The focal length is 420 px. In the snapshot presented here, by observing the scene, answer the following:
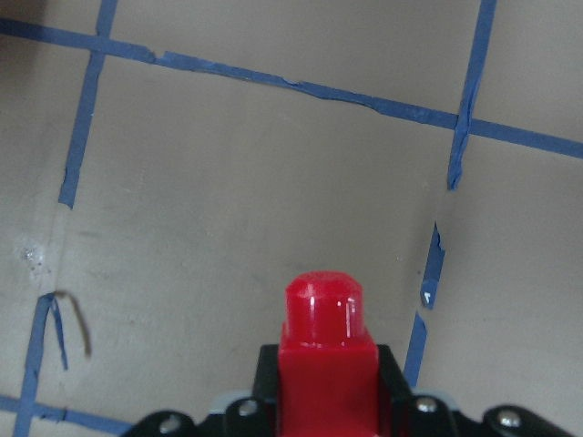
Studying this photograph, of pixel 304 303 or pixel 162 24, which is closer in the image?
pixel 304 303

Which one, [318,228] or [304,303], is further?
[318,228]

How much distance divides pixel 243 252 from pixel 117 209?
8.5 centimetres

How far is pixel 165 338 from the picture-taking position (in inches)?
10.71

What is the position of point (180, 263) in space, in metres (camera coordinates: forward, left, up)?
(0.271, 0.072, -0.029)

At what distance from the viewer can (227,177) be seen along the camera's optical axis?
0.270 metres

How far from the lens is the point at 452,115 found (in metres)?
0.268

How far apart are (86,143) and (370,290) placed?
20.4cm

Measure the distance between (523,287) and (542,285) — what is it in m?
0.012

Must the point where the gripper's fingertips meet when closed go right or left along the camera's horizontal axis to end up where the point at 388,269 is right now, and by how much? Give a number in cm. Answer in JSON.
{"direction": "right", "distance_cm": 4.9}

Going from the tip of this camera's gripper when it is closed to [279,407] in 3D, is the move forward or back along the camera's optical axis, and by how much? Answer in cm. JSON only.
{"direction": "back", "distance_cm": 3.1}

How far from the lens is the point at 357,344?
139mm

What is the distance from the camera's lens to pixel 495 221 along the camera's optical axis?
26.9 cm

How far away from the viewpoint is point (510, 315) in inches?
10.64

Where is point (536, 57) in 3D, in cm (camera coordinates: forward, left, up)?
(26.7, -15.4, 10.2)

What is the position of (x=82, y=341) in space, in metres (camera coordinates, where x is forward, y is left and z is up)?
(0.272, 0.136, -0.080)

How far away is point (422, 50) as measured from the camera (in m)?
0.268

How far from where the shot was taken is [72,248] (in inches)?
10.68

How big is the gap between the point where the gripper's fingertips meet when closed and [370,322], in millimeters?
117

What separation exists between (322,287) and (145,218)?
165 millimetres

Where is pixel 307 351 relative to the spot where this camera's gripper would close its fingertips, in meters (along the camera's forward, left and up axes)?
(-0.023, 0.007, 0.015)

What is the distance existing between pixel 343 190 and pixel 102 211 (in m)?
0.155

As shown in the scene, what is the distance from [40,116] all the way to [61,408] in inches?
7.43

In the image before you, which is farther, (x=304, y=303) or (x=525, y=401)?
(x=525, y=401)

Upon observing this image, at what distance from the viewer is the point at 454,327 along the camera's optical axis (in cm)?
27.1
